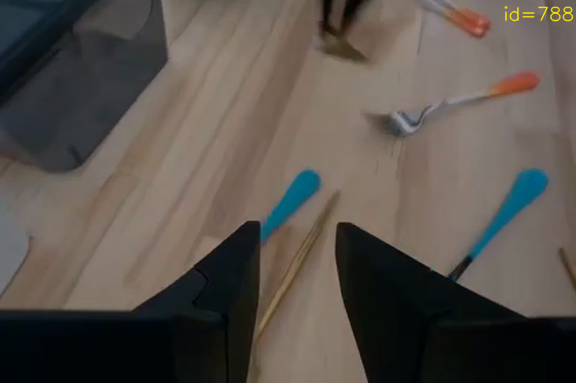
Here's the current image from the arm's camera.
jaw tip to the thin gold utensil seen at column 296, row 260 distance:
163 mm
